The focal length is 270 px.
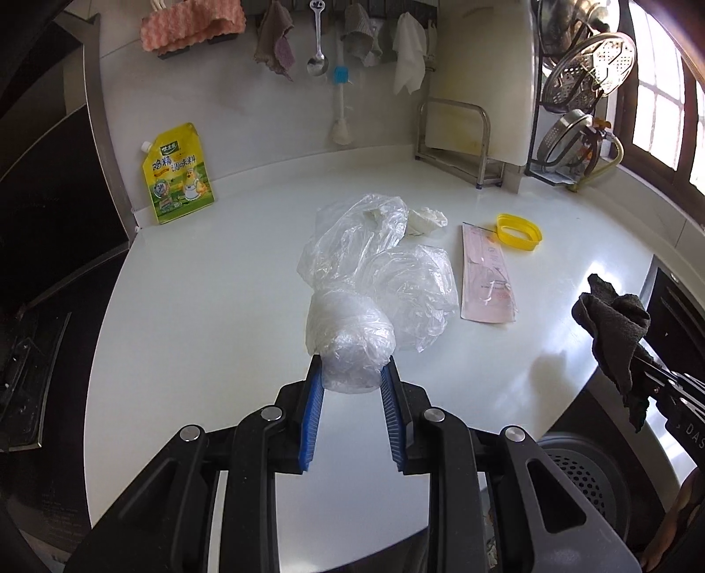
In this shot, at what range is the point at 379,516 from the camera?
12.0 cm

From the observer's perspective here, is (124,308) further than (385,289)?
Yes

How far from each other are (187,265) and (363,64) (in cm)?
51.7

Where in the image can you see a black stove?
[49,247]

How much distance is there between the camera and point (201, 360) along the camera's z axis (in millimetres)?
205

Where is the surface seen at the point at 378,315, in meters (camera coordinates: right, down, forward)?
(0.010, 0.008, 0.111)

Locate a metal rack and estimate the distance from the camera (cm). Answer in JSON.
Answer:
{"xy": [458, 141], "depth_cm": 47.0}

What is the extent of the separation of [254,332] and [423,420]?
0.188 metres

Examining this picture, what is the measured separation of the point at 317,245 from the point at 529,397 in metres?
0.194

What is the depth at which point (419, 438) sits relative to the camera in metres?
0.074

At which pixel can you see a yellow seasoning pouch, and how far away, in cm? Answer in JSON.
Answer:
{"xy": [179, 174], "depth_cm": 39.9}

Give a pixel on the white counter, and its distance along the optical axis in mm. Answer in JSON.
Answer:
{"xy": [212, 318], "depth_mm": 242}

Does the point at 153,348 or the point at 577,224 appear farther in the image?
the point at 577,224

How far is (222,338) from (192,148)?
1.323 ft

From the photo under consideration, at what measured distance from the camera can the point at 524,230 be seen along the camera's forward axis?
343mm

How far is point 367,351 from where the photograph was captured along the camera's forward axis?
103mm

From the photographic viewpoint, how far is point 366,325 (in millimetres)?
106

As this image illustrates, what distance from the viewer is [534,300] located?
24.6 cm

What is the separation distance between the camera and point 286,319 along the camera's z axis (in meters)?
0.239

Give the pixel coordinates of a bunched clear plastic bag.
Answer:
(353, 348)

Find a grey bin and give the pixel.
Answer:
(582, 476)

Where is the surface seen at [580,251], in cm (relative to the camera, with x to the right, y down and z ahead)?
(36.9, -7.1, 31.8)

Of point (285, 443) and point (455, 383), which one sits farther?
point (455, 383)
